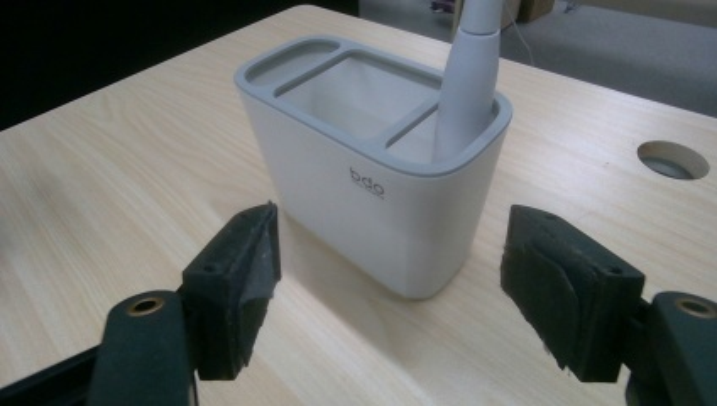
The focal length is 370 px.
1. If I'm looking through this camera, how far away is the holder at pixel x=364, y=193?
The camera is 6.9 in from the holder at pixel x=364, y=193.
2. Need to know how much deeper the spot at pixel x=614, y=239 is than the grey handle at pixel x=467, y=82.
About 3.9 in further away.
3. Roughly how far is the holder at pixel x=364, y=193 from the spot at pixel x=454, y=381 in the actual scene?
They're about 4.5 in apart.
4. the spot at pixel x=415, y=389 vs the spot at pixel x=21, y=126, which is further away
Farther: the spot at pixel x=21, y=126
